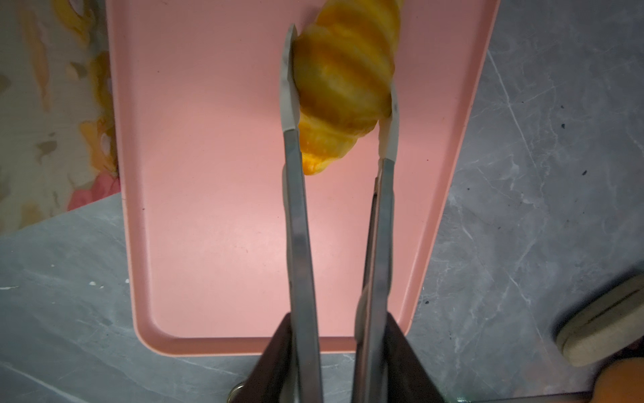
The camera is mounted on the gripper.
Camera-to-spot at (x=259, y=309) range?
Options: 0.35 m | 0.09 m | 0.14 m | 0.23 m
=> 0.23 m
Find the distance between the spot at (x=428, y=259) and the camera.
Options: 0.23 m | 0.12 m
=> 0.23 m
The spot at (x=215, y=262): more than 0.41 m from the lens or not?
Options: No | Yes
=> No
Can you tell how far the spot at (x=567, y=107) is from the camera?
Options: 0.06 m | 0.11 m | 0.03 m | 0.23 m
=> 0.23 m
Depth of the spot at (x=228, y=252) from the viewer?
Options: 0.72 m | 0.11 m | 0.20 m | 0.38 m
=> 0.20 m
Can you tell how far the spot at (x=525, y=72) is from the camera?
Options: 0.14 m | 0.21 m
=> 0.21 m
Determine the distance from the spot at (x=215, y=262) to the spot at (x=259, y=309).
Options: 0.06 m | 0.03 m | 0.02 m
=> 0.06 m
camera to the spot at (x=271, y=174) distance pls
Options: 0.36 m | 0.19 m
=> 0.19 m
